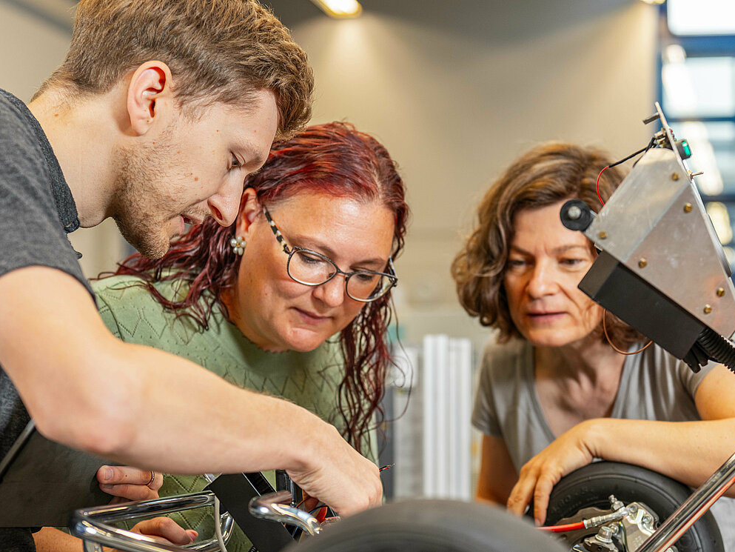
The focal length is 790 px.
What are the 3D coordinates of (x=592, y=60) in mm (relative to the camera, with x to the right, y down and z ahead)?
(1473, -1412, 5271)

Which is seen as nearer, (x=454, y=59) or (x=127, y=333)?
(x=127, y=333)

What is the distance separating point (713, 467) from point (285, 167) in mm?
734

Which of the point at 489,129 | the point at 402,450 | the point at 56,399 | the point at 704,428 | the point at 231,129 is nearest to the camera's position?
the point at 56,399

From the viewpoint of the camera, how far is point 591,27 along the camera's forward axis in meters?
5.30

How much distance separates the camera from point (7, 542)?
76 centimetres

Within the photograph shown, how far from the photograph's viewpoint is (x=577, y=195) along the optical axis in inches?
54.0

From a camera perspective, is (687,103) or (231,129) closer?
(231,129)

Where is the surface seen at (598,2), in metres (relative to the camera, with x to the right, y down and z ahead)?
(1.53, -1.81, 5.34)

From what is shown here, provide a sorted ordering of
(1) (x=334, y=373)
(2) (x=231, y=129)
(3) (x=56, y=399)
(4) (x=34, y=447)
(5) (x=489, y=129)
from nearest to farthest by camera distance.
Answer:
(3) (x=56, y=399) < (4) (x=34, y=447) < (2) (x=231, y=129) < (1) (x=334, y=373) < (5) (x=489, y=129)

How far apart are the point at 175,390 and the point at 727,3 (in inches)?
227

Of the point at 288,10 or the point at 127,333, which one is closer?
the point at 127,333

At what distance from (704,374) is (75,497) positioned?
96cm

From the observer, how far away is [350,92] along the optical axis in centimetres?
550

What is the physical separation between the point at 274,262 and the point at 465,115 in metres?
4.36

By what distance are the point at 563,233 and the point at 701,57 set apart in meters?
4.66

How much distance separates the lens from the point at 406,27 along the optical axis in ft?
17.8

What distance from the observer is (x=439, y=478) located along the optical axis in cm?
315

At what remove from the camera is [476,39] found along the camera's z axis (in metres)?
5.37

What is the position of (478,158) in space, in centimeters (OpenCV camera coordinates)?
(74, -78, 532)

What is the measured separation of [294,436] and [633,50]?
5.26 m

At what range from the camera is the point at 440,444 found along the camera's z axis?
126 inches

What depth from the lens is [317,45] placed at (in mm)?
5580
